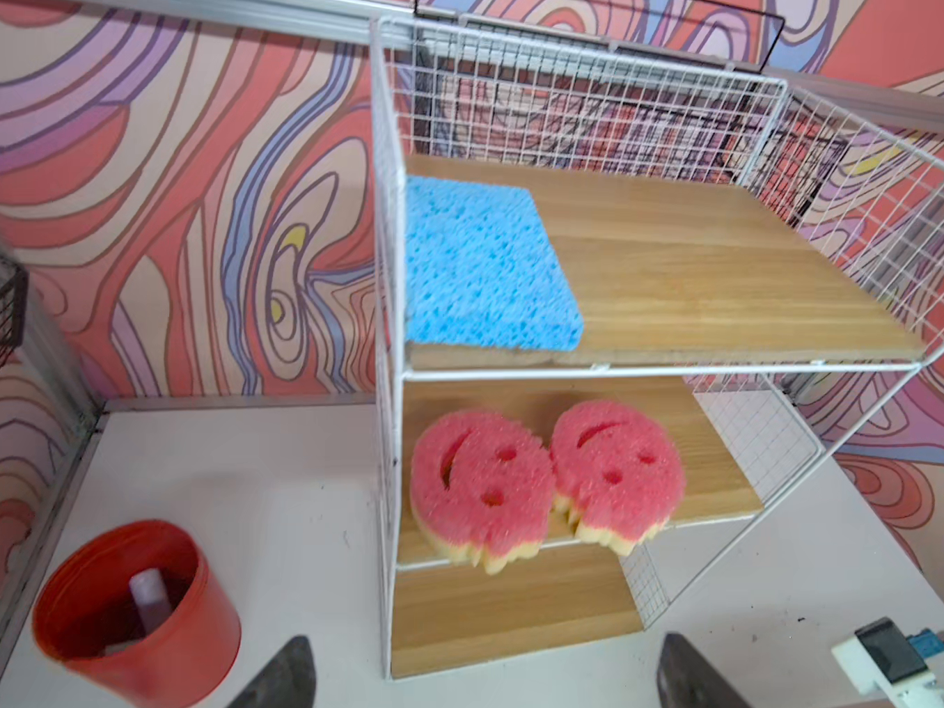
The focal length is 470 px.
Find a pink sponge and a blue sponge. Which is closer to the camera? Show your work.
Pink sponge: pixel (483, 480), depth ≈ 31.3 cm
Blue sponge: pixel (488, 288), depth ≈ 20.1 cm
Compare the depths: 20.1 < 31.3
Closer: blue sponge
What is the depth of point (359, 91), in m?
0.476
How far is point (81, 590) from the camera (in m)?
0.383
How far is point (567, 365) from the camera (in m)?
0.212
